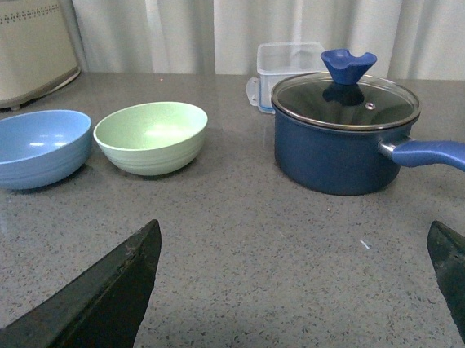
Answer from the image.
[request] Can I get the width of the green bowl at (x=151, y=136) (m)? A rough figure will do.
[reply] approx. 0.12 m
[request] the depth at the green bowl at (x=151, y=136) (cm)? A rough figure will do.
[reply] approx. 45 cm
